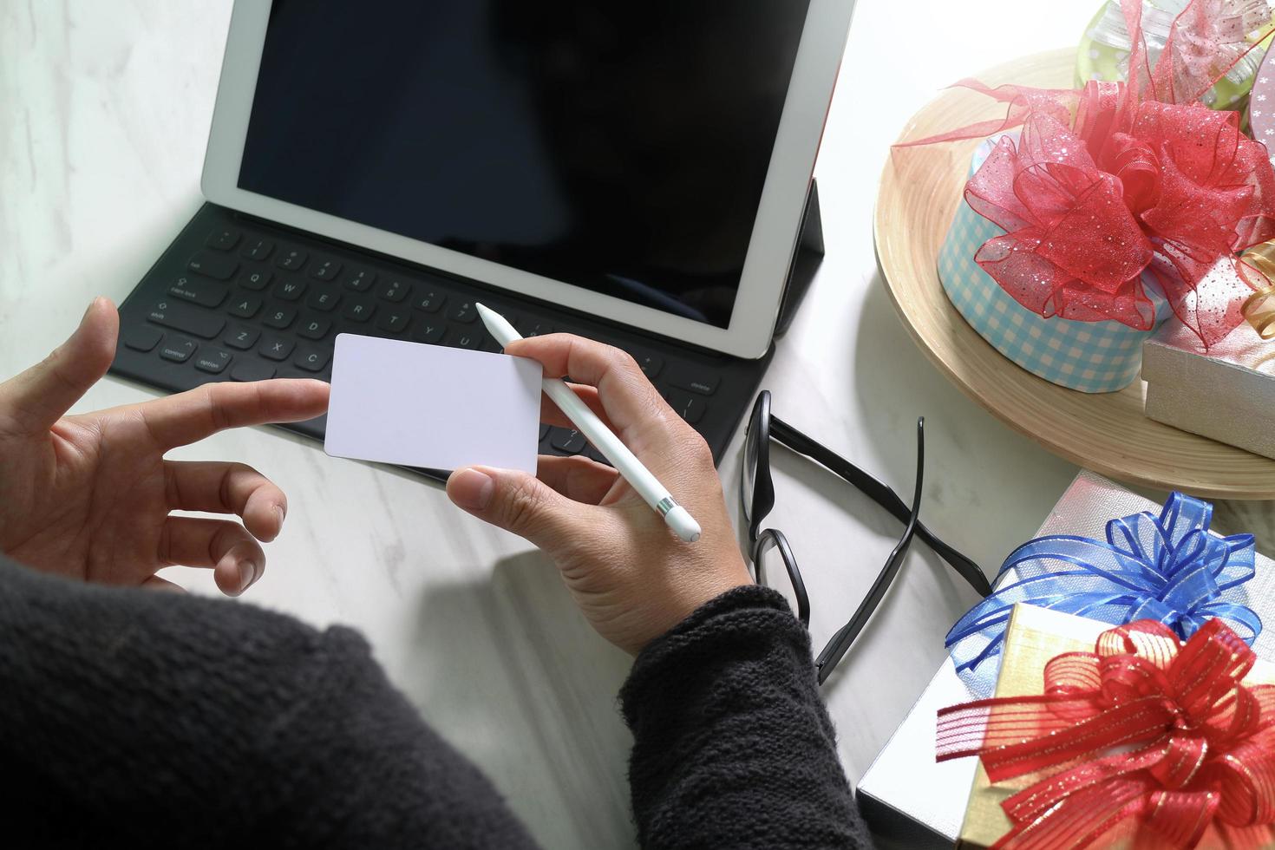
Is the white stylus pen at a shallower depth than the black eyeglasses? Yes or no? yes
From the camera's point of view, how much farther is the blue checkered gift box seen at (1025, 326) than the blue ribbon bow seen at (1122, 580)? 10.0 centimetres farther.
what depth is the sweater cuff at Looks like 56.7 centimetres.
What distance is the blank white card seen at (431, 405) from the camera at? Around 60.0 centimetres.
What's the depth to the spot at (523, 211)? The spot at (523, 211) sits about 71.6 centimetres away.
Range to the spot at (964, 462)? Estimated at 70.7 centimetres.
